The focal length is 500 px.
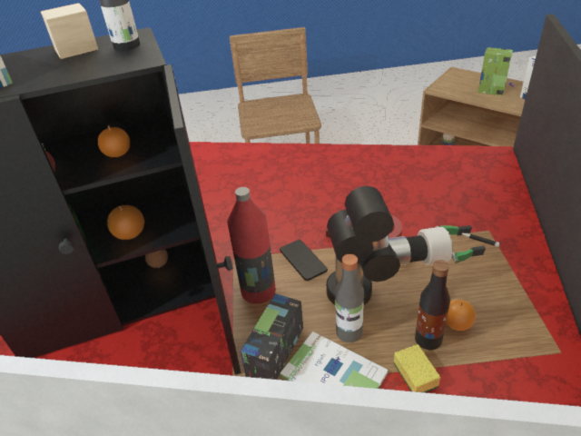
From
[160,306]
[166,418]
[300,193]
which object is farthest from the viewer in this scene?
[300,193]

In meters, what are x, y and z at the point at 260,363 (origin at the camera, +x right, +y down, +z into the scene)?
(-0.059, 0.292, 1.008)

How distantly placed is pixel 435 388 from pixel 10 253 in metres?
0.881

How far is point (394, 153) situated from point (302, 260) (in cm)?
59.5

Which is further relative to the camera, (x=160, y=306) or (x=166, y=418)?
(x=160, y=306)

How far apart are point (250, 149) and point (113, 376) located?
1.316 meters

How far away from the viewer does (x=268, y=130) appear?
106.64 inches

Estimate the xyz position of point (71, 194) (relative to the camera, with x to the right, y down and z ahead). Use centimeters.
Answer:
(-51.8, -5.5, 118.8)

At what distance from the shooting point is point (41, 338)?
1.122 meters

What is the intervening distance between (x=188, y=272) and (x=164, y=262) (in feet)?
0.226

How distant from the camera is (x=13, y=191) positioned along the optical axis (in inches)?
35.40

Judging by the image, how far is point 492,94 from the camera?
209.6cm

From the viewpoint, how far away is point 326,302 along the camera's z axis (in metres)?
1.219

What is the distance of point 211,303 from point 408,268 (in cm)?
50.6

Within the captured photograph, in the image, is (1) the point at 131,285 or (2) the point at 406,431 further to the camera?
(1) the point at 131,285

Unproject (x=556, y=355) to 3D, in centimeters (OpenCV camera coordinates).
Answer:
(56.2, 29.1, 106.4)

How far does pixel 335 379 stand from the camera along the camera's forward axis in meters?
1.043

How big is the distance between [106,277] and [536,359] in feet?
3.434

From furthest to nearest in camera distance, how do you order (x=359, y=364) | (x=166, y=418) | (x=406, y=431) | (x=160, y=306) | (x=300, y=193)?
1. (x=300, y=193)
2. (x=160, y=306)
3. (x=359, y=364)
4. (x=166, y=418)
5. (x=406, y=431)

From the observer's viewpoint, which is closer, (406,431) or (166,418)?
(406,431)

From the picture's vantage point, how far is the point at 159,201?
4.045 feet

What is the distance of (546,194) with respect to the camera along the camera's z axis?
136.4cm

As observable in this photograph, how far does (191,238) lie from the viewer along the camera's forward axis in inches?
44.03
